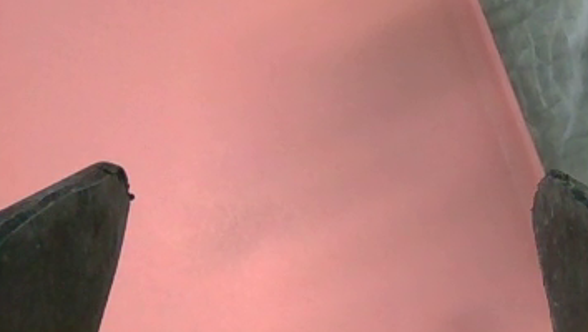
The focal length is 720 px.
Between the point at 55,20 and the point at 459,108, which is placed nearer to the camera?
the point at 459,108

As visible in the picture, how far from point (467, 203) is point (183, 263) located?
0.354ft

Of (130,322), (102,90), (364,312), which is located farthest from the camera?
(102,90)

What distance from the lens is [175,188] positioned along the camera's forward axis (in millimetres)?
286

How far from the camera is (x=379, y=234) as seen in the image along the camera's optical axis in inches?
10.17

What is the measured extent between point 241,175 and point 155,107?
0.161 feet

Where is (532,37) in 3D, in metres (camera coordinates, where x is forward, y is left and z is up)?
(0.262, -0.091, 0.049)

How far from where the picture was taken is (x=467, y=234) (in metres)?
0.249

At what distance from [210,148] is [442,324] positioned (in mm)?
110

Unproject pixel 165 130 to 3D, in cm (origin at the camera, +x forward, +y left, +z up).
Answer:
(29.3, 5.1, 1.5)

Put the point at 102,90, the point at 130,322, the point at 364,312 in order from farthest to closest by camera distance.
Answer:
1. the point at 102,90
2. the point at 130,322
3. the point at 364,312

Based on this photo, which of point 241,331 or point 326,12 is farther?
point 326,12

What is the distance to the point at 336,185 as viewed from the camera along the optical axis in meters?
0.267

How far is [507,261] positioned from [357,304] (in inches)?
2.12

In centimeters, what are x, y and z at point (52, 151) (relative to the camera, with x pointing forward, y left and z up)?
(30.6, 9.9, 0.7)

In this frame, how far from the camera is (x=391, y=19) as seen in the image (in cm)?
27.6

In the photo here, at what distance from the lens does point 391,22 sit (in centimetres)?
27.6

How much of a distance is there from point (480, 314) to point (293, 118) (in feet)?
0.327

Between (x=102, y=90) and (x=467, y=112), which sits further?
(x=102, y=90)

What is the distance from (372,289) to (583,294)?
0.143 metres

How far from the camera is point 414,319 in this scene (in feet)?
0.814

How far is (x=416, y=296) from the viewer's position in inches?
9.83

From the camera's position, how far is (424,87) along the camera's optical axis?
0.266 meters
